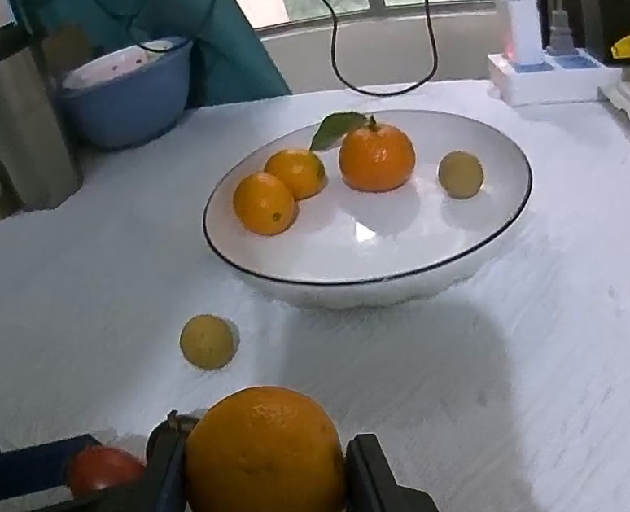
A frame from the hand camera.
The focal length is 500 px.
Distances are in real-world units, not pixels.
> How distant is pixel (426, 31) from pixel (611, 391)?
178.3 cm
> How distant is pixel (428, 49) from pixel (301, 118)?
150.6 cm
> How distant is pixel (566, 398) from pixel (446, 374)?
4.9 cm
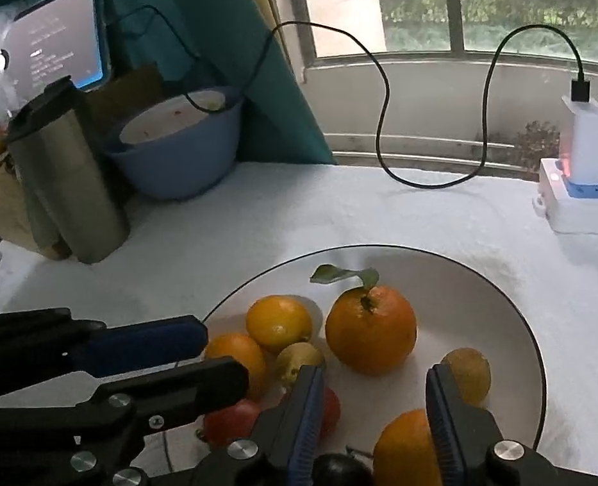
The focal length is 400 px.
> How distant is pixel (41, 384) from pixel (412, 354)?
27.5 cm
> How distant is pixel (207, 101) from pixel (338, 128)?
168.8 cm
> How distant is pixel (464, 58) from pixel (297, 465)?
181.7 cm
